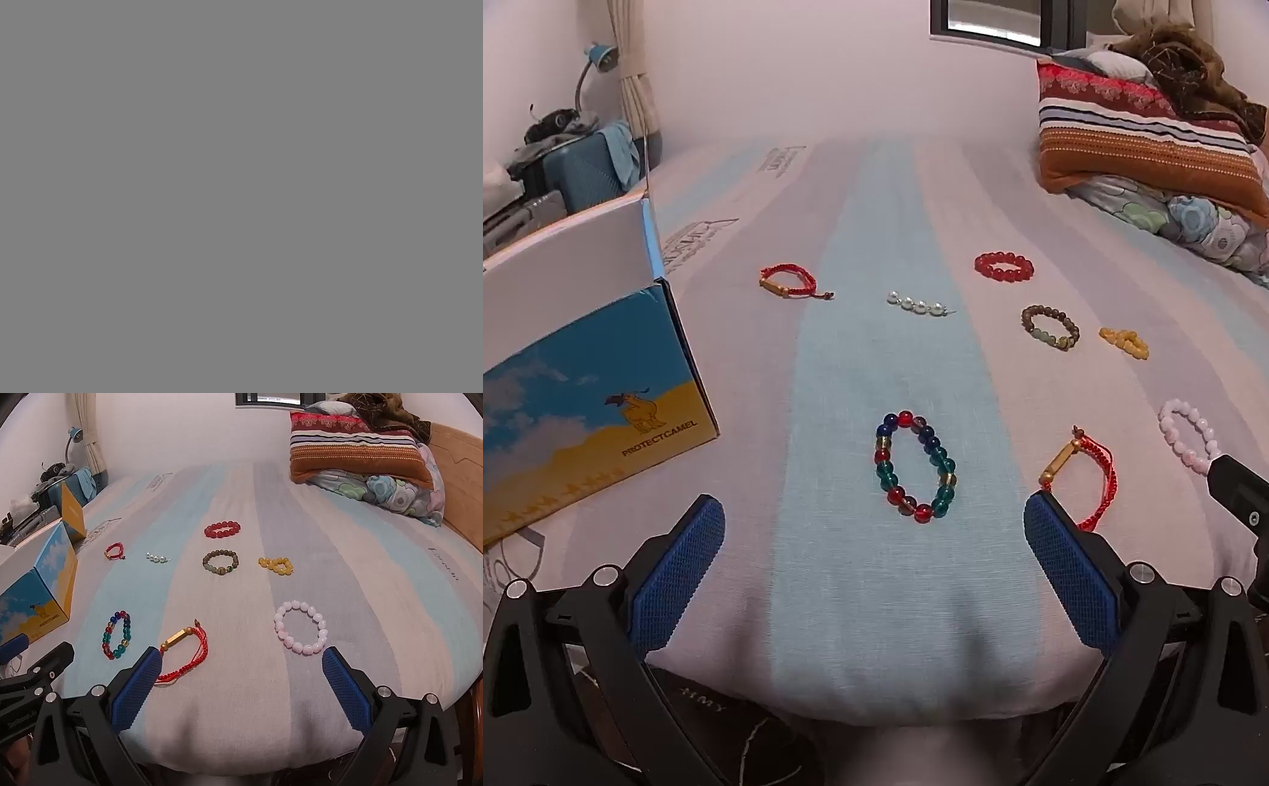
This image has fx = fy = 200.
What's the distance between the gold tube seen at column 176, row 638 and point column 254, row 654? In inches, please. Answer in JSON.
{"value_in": 3.6}
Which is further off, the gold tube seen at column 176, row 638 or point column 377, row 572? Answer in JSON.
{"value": "point column 377, row 572"}
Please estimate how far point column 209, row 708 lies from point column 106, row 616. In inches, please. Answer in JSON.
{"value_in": 8.2}
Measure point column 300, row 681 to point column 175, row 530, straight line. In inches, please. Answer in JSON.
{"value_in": 16.1}
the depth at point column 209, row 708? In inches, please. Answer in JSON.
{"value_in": 6.4}
